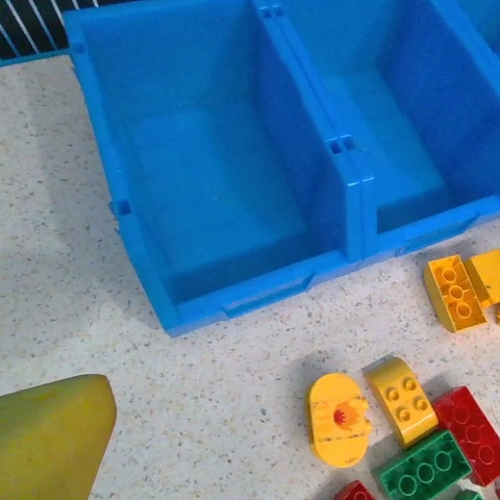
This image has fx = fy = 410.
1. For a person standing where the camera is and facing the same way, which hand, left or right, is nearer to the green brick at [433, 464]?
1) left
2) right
2
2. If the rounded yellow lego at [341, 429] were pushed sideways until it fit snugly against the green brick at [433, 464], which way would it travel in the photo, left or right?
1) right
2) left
1
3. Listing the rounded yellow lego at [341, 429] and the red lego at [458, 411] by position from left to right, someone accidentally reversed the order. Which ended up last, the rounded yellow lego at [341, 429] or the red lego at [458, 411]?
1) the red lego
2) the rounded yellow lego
2
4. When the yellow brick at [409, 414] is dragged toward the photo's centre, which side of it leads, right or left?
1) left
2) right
1
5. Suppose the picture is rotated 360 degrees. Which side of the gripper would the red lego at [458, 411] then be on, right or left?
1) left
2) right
2
